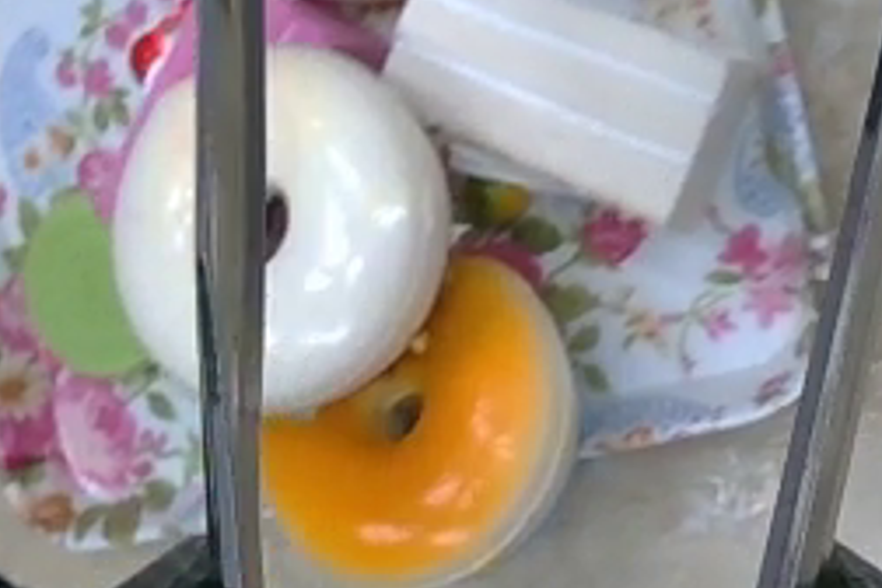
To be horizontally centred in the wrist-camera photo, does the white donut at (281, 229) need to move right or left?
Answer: right
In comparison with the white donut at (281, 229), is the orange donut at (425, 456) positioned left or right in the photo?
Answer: right
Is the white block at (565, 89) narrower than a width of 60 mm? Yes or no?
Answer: Yes
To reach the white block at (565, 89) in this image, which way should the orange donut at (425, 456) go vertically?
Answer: up
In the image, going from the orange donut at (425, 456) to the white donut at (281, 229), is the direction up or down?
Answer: up
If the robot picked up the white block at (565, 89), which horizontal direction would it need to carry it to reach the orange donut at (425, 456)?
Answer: left
